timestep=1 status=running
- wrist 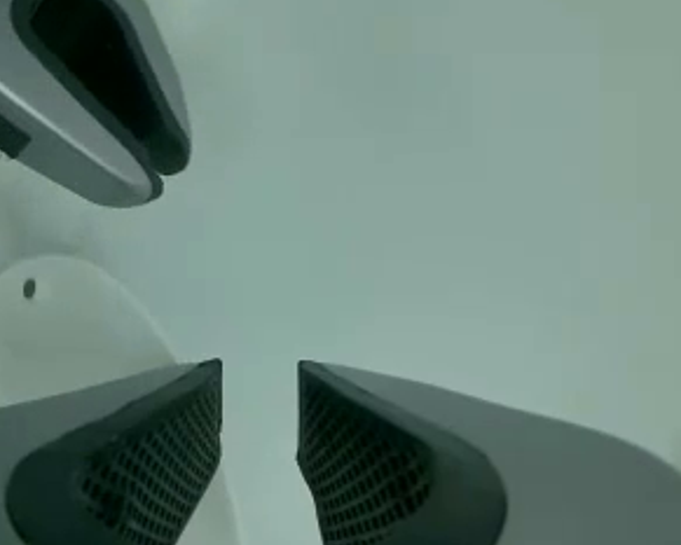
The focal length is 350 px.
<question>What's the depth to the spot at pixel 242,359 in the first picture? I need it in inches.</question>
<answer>16.8</answer>
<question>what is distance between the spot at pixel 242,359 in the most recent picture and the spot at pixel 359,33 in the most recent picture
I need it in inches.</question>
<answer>16.3</answer>
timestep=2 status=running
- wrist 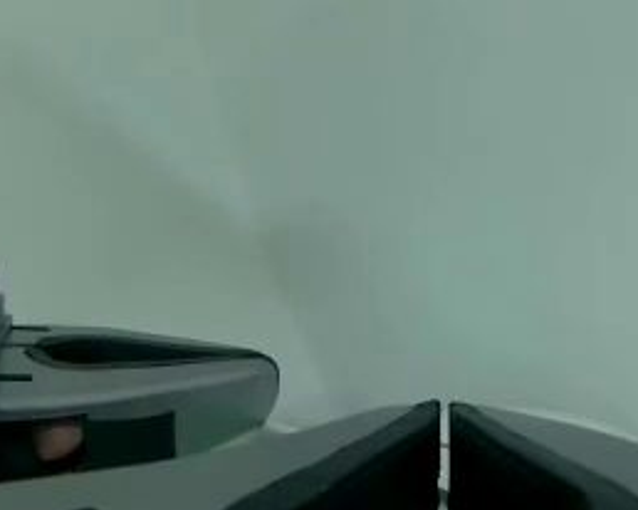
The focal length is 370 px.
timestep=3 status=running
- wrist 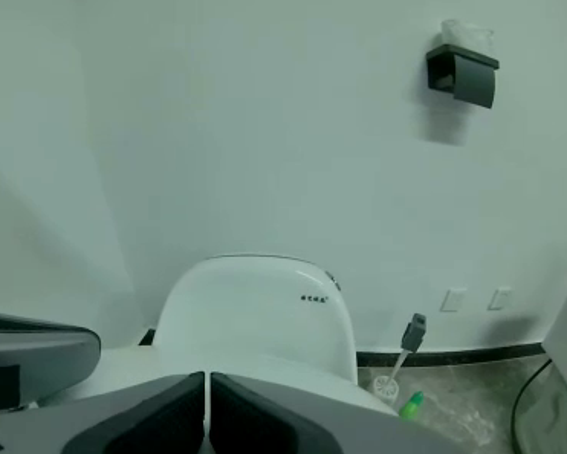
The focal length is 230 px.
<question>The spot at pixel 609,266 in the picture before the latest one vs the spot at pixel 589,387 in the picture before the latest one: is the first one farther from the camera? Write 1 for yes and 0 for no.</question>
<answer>0</answer>
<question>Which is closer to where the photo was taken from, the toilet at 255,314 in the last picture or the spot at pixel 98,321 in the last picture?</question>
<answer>toilet at 255,314 in the last picture</answer>
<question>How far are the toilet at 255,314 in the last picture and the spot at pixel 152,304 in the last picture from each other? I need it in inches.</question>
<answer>25.6</answer>
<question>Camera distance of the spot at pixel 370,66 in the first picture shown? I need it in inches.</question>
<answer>13.9</answer>
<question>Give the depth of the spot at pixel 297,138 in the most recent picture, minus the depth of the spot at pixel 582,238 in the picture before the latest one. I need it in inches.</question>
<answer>9.6</answer>
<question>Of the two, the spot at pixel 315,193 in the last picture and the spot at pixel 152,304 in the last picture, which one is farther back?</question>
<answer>spot at pixel 152,304 in the last picture</answer>
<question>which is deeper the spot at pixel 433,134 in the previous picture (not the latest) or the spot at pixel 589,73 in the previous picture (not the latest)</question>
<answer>spot at pixel 433,134 in the previous picture (not the latest)</answer>
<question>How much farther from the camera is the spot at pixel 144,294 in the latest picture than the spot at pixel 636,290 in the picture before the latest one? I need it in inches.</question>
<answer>16.9</answer>
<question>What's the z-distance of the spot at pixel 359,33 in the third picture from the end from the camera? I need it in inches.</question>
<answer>13.7</answer>
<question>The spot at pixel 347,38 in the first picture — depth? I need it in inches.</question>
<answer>13.8</answer>
